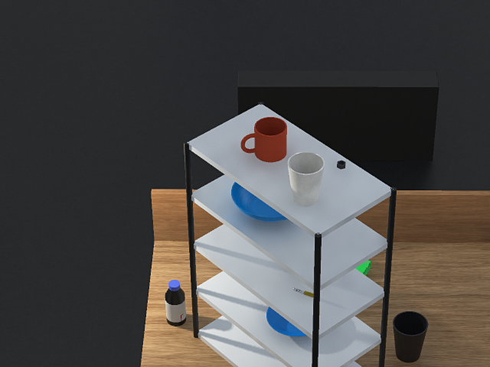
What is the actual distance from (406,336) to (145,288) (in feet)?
5.56

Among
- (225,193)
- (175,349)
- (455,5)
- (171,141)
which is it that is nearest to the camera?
(225,193)

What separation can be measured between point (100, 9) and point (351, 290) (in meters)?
3.47

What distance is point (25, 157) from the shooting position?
225.08 inches

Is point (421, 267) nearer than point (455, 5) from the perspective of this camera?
Yes

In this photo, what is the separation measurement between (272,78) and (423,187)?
72.9 cm

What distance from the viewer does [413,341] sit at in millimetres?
3610

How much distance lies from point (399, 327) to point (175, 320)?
594 millimetres

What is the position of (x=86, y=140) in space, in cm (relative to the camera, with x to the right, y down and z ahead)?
(-64.7, -17.7, 579.9)

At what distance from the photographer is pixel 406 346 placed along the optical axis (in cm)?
362.8

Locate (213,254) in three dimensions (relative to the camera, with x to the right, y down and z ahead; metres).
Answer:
(-0.079, 0.178, 3.515)

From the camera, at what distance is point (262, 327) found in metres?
3.54

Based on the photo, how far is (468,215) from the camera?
13.394ft

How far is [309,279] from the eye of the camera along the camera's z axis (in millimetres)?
3210

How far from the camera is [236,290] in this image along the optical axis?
364.5cm

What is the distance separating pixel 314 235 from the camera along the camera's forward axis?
3.10m

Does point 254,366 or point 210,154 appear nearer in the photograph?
point 210,154
